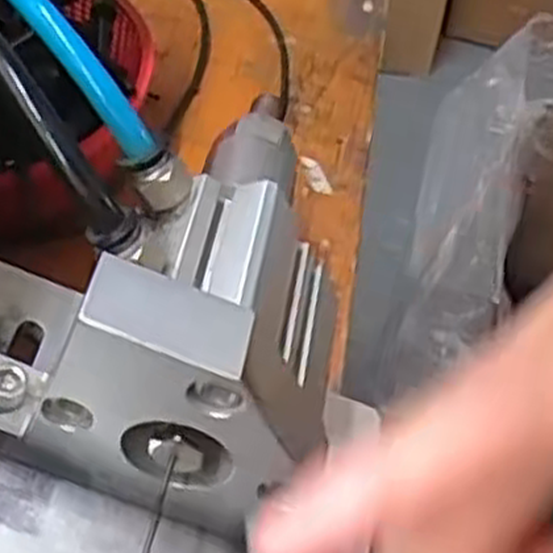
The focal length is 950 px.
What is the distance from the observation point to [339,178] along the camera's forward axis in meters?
0.39

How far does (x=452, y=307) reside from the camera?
73.4 centimetres

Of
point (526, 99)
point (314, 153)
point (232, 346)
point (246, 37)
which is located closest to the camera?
point (232, 346)

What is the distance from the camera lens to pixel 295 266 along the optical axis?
0.26m

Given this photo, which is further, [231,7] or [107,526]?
[231,7]

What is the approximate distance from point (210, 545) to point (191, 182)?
95mm

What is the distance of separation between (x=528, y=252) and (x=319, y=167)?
673 millimetres

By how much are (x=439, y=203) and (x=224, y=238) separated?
532 millimetres

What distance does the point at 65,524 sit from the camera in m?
0.24

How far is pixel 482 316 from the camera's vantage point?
0.71m

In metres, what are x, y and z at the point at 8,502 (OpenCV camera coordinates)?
(-0.067, 0.056, 0.240)

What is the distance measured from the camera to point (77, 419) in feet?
0.74

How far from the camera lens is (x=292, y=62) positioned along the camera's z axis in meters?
0.43

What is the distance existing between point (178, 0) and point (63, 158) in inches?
10.50

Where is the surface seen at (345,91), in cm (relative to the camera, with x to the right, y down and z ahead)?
(3.1, -8.2, 42.1)

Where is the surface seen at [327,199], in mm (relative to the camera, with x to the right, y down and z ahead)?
(20, -30, 376)

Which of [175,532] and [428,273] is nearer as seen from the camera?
[175,532]

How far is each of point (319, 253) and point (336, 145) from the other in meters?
0.06

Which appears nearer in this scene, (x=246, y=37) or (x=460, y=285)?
(x=246, y=37)

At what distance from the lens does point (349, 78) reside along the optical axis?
1.401 feet

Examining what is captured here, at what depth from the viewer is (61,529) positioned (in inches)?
9.49

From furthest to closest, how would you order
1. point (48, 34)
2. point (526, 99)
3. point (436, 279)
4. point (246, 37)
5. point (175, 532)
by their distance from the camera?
1. point (526, 99)
2. point (436, 279)
3. point (246, 37)
4. point (175, 532)
5. point (48, 34)
